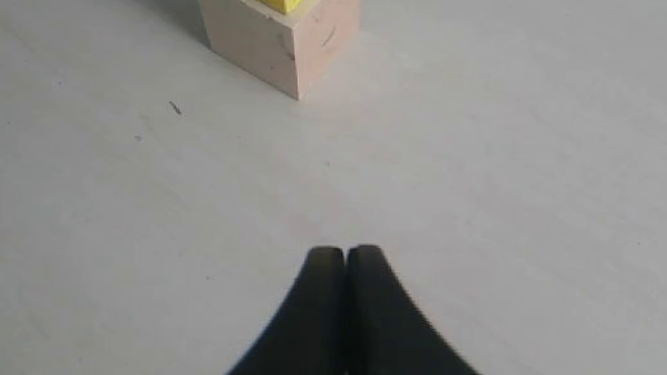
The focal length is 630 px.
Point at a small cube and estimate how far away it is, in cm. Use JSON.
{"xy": [286, 49], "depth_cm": 39.8}
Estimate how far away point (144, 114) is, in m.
0.438
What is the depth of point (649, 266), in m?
0.382
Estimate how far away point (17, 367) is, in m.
0.354
